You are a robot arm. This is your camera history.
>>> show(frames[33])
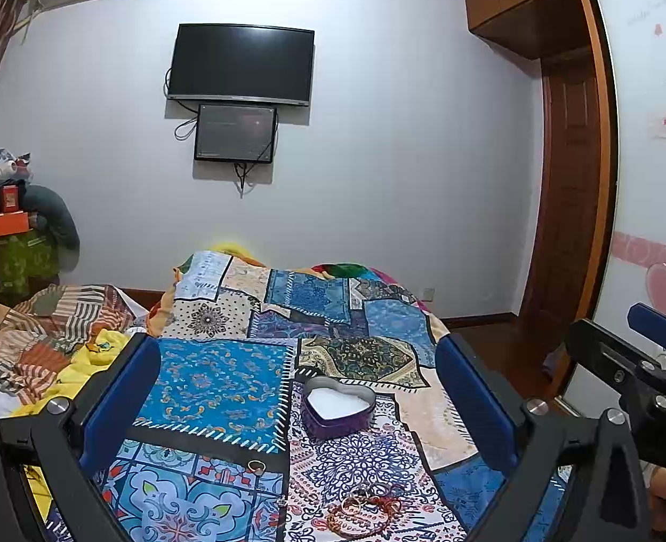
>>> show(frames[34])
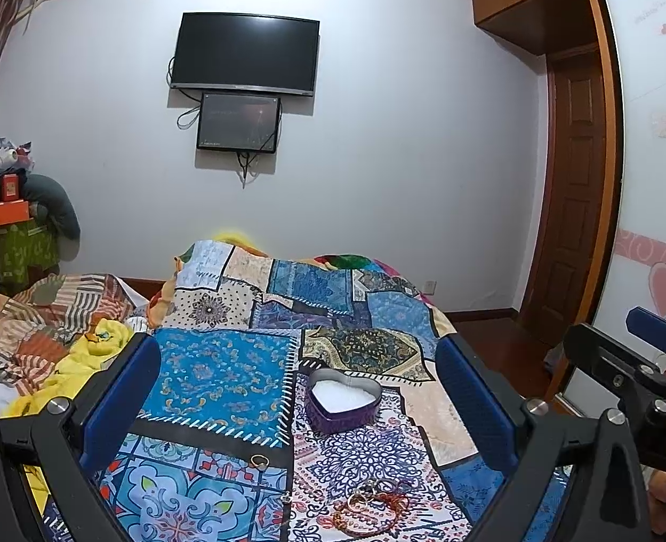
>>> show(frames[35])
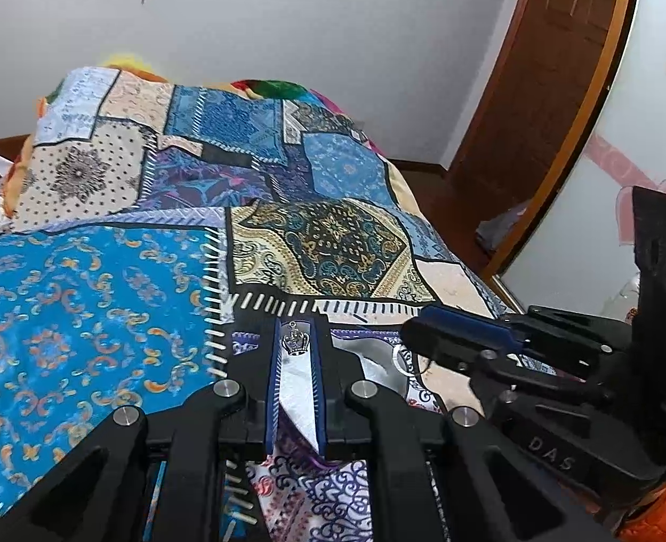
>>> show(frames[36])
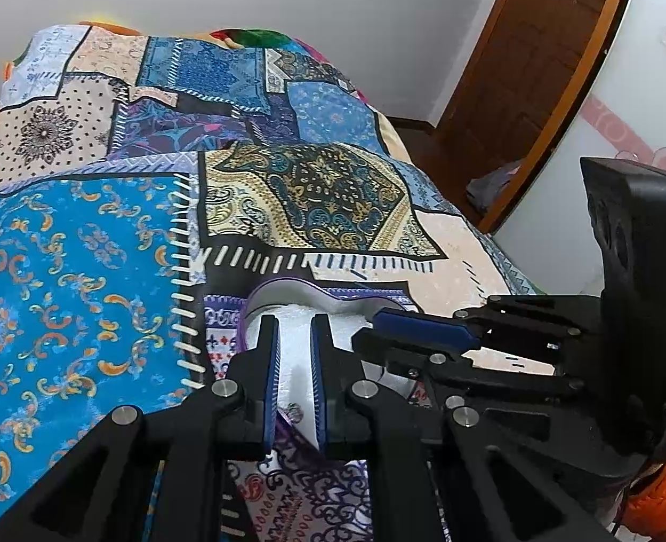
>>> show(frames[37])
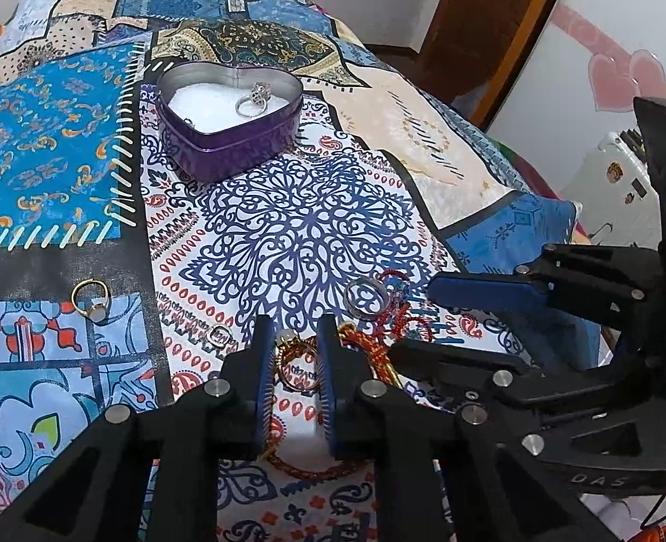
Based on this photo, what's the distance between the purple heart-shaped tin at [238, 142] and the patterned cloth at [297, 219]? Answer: 0.05 m
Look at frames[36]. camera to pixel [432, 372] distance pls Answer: 0.12 m
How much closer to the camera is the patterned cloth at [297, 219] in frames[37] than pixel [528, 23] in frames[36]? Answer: 1.06 m
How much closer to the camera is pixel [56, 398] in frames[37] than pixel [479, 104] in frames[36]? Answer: 1.59 m
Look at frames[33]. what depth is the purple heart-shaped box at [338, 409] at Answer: 0.40 m
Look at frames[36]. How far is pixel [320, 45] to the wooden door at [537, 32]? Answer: 1.26 m
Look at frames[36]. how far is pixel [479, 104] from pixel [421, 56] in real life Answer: 0.46 m
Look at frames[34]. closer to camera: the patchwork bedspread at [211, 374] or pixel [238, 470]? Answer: Pixel [238, 470]
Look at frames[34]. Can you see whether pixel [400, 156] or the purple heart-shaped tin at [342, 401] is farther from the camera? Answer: Pixel [400, 156]
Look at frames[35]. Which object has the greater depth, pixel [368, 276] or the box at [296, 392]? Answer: Pixel [368, 276]
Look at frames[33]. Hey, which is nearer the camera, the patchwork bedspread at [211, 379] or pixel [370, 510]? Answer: Pixel [370, 510]
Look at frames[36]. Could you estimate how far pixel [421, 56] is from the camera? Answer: 1.61 m
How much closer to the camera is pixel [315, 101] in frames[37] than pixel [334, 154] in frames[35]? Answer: 0.43 m
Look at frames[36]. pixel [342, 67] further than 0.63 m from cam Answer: Yep
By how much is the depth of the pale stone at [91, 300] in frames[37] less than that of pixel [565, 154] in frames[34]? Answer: 1.58 m
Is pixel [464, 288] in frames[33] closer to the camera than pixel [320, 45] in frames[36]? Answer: Nope
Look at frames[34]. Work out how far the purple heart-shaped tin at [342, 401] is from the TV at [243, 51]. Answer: 1.58 m
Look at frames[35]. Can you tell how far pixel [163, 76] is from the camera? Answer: 1.03 m
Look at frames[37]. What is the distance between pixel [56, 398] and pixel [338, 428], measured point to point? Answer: 0.11 m
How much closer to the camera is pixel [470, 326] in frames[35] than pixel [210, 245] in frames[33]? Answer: 1.47 m
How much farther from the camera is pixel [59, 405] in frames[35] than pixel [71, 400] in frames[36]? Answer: 0.02 m
